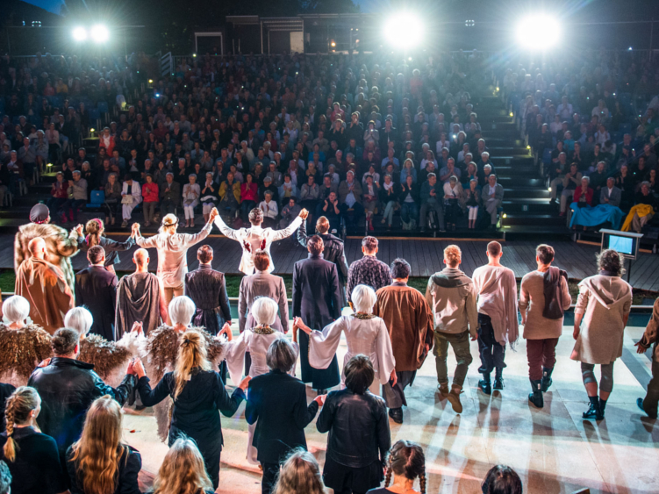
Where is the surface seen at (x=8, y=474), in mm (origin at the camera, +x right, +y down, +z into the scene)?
(-1357, 960, 2621)

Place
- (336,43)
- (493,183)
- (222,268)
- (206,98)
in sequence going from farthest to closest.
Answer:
(336,43), (206,98), (493,183), (222,268)

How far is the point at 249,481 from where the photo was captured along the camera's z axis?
419 cm

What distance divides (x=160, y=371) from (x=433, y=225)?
832 centimetres

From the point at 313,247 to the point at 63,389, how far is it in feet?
8.34

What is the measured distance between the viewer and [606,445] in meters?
4.64

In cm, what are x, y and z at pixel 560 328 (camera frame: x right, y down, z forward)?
(190, 67, 516)

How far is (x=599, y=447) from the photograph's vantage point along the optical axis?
4.61 meters

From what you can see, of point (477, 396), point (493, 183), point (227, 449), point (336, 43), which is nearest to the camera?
point (227, 449)

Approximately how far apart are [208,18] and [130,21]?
3.44m

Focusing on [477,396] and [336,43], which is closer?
[477,396]

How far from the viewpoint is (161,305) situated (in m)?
5.51

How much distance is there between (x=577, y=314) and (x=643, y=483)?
1.34 metres

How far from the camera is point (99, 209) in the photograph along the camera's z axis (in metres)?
12.7

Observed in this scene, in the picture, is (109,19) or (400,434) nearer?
(400,434)

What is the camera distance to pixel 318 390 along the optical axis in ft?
17.6

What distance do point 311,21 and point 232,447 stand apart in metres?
21.6

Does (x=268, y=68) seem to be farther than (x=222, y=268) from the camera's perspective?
Yes

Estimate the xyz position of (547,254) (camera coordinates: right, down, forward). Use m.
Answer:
(1.77, 0.06, 5.10)

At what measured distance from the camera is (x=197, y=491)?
262 centimetres

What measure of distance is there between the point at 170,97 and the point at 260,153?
4.10 metres

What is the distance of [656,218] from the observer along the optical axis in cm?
1127

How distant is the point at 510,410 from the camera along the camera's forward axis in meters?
5.17
